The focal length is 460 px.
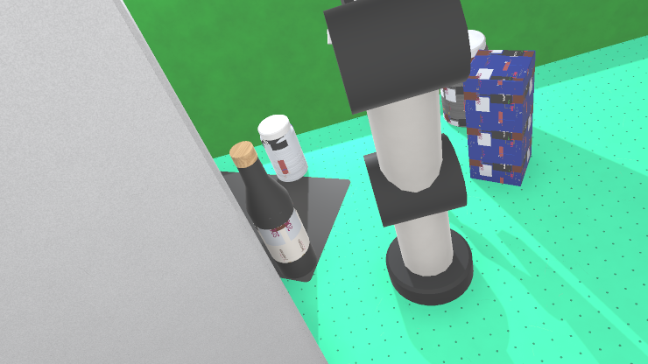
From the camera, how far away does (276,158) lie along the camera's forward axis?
787 millimetres

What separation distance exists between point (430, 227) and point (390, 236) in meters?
0.171

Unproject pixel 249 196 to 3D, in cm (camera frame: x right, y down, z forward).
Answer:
(-9.6, 1.8, 57.7)

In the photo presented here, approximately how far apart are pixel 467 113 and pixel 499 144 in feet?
0.217

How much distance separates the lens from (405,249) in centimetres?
56.4

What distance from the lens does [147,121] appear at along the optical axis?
0.939 feet

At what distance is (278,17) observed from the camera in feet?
3.599

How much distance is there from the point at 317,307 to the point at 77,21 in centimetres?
48.8

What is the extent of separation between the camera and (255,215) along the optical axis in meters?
0.587

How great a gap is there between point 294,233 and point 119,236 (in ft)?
1.048

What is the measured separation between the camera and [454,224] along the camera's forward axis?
0.672 meters

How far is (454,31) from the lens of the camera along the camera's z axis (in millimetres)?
313

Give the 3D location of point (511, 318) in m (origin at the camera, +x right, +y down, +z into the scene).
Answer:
(0.222, 0.162, 0.555)

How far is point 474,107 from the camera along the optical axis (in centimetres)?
62.5

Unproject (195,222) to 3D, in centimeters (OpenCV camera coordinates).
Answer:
(-9.8, 3.1, 34.6)

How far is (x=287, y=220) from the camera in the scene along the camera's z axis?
0.602 m

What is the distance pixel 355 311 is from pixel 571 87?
0.554 meters

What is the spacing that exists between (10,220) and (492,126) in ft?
1.852
